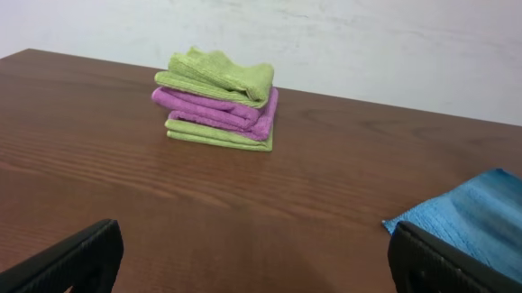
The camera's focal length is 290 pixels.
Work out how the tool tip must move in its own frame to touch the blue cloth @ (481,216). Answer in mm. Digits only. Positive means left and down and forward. (-283, 180, 205)
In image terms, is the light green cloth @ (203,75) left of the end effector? yep
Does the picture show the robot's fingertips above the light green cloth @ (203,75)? nope
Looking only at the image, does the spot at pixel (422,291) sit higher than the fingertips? nope
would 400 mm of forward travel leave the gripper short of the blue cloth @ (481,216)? nope
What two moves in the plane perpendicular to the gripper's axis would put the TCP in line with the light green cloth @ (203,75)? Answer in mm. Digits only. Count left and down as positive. (66, 32)
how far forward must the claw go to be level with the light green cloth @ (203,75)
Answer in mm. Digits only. 311
